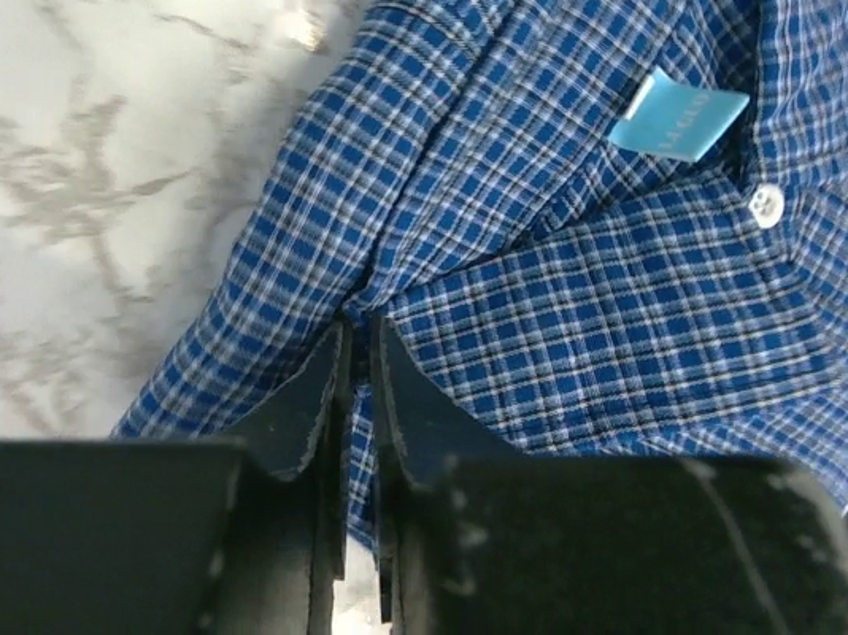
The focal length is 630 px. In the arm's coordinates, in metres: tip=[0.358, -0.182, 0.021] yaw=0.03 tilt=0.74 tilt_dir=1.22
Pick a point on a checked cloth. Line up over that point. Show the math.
Checked cloth: at (566, 238)
Where the gripper would land: (360, 334)
Gap right in the picture: about 0.044 m
Gap up in the picture: about 0.024 m
Picture right, in the arm's axes = (cos(yaw), sin(yaw)) = (cos(0.03), sin(0.03)) = (1.000, 0.030)
Picture up, in the arm's axes = (-sin(yaw), cos(yaw)) = (-0.030, 1.000)
Move = gap right * picture right + gap up * picture up = 0.044 * (1.000, 0.030) + 0.024 * (-0.030, 1.000) = (0.043, 0.025) m
Goal = tip + move = (0.358, -0.182) + (0.043, 0.025) = (0.401, -0.157) m
Distance to move = sqrt(0.043^2 + 0.025^2) = 0.050 m
Lined up already (within 0.02 m)? 0.050 >= 0.02, so no
